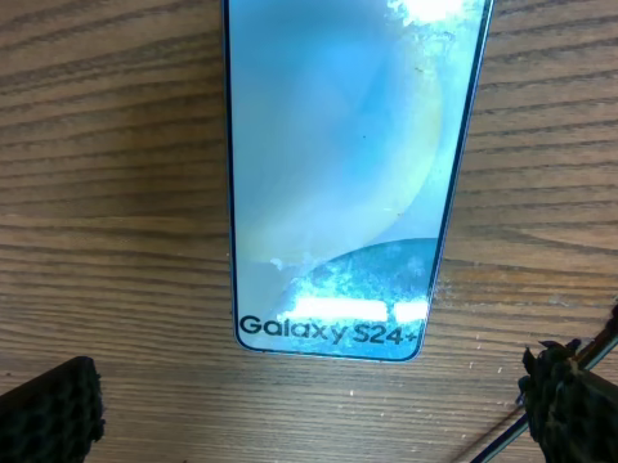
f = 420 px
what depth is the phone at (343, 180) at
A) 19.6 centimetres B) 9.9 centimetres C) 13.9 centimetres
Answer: C) 13.9 centimetres
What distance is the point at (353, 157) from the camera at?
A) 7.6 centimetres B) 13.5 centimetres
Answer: B) 13.5 centimetres
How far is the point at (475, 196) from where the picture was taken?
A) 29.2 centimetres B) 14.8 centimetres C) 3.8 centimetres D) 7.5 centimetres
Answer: B) 14.8 centimetres
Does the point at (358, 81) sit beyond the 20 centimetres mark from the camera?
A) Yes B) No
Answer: B) No
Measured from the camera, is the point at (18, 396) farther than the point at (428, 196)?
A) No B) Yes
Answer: A) No
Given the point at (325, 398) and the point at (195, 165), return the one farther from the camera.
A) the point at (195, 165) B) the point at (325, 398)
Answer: B) the point at (325, 398)
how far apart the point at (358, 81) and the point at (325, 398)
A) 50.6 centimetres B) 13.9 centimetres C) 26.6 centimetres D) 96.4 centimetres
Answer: B) 13.9 centimetres
